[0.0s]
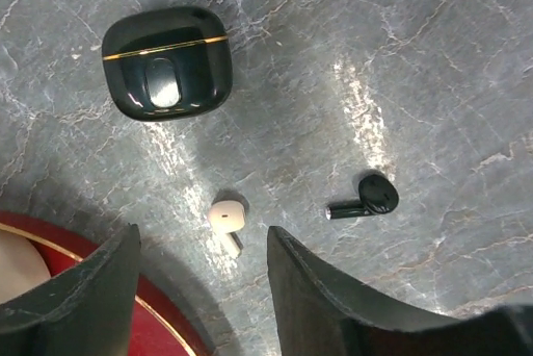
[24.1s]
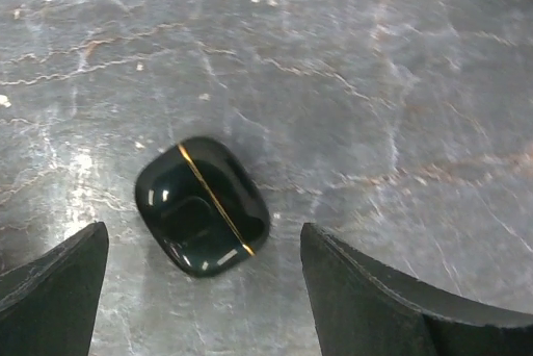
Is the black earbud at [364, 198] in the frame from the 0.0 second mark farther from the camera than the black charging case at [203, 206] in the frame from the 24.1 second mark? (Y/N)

Y

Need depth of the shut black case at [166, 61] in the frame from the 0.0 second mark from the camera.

6.3 inches

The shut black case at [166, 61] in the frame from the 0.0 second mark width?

2.0 inches

